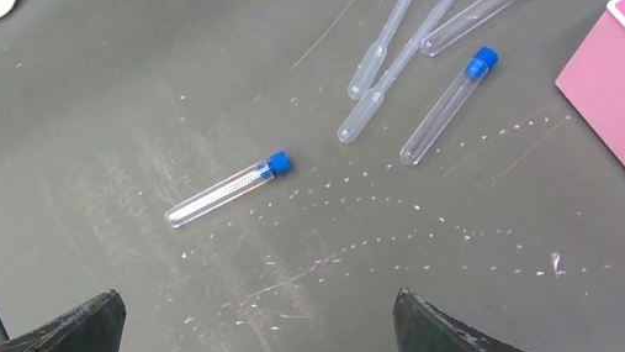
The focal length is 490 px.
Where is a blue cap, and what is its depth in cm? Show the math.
Location: (485, 59)
Endpoints: (468, 76), (493, 51)
Size in the image = √((493 - 468)² + (76 - 51)²) = 35 px
True size ≈ 2.0 cm
Distance from the camera = focal length × true size / size in the image = 490 × 2.0 / 35 = 28.0 cm
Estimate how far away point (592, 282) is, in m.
0.26
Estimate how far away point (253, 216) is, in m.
0.31
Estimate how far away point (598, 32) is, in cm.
23.3
